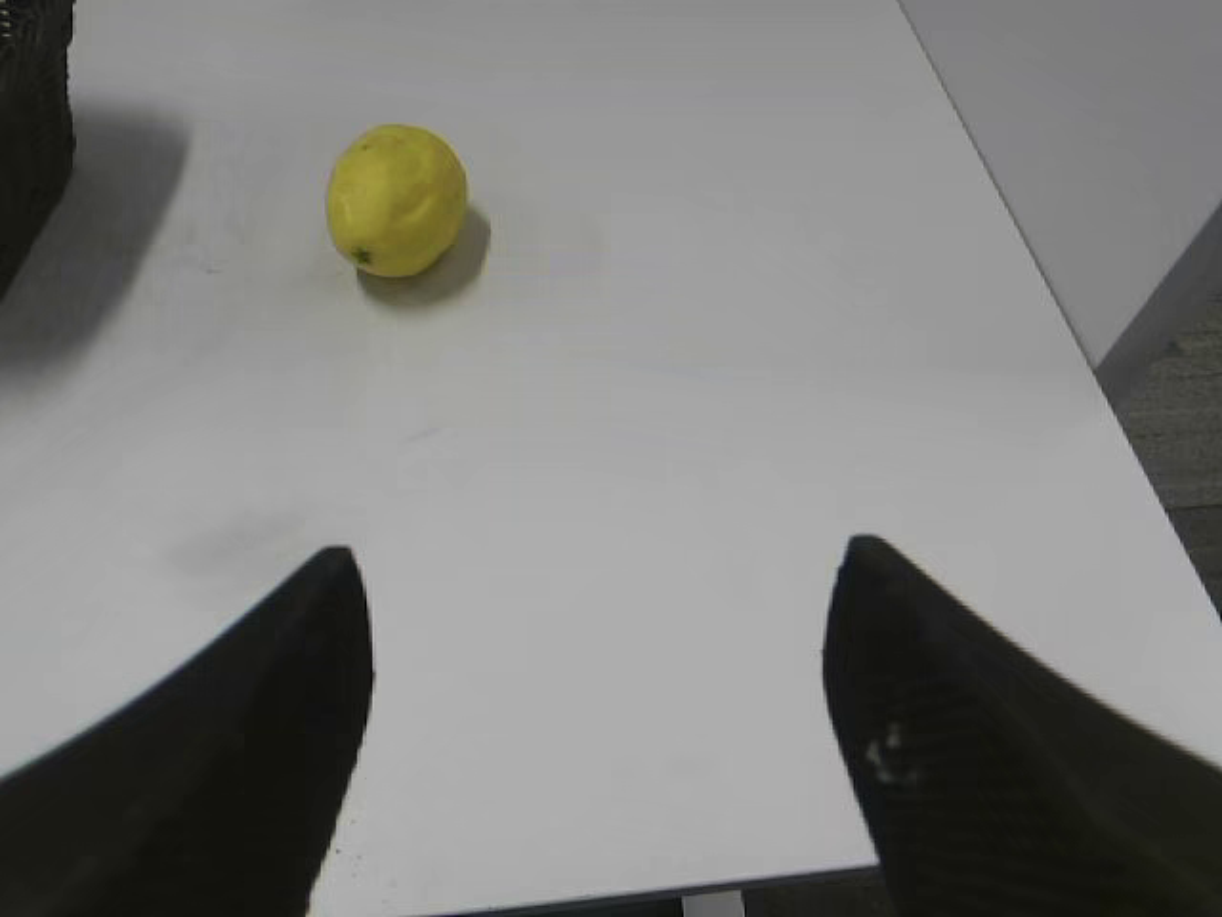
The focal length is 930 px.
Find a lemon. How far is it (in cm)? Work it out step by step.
Pixel: (396, 197)
Edges: (398, 125), (398, 277)
Apparent size = 277 - 125 = 152 px
True size ≈ 6.7 cm
Depth = focal length * true size / apparent size = 930 * 6.7 / 152 = 41.0 cm
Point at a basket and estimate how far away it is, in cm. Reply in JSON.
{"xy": [29, 115], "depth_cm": 39.7}
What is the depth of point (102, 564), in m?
0.35
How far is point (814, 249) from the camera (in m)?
0.44
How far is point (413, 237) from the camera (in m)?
0.40
